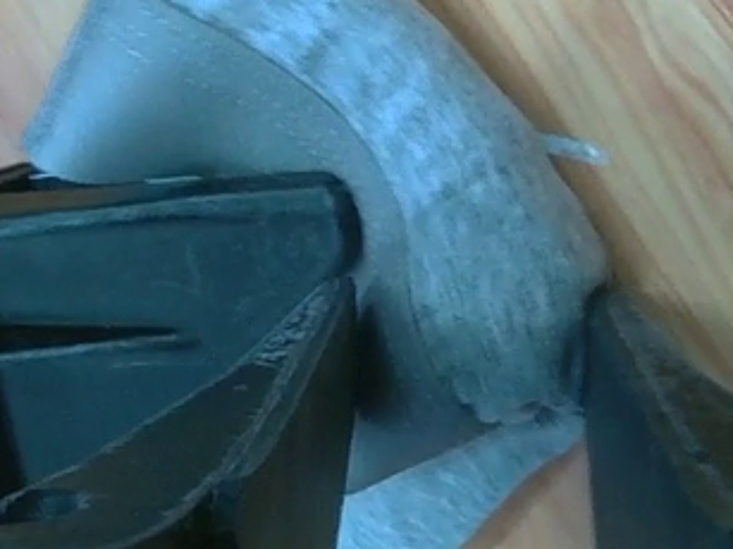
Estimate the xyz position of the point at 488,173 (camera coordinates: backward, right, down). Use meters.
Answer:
(-0.139, 0.017, -0.014)

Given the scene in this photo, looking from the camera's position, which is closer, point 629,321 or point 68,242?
point 629,321

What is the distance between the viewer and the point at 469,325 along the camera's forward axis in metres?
0.143

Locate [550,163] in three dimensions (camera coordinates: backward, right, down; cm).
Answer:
(-14.5, 2.6, -1.6)

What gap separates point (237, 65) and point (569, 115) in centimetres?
5.0

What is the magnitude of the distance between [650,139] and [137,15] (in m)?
0.079

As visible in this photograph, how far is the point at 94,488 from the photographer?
81mm

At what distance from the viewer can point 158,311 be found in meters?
0.168

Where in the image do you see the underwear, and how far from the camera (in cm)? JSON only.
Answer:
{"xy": [407, 77], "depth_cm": 14.2}

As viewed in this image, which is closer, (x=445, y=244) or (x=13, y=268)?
(x=445, y=244)

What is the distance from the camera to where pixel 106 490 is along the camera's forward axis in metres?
0.080

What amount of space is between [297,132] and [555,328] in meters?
0.048

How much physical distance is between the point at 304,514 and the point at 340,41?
0.071 metres

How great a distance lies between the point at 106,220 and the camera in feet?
0.536

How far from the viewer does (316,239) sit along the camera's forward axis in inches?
6.09

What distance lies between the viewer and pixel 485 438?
0.522 ft

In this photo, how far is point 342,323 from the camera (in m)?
0.131

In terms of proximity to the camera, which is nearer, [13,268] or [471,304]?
[471,304]
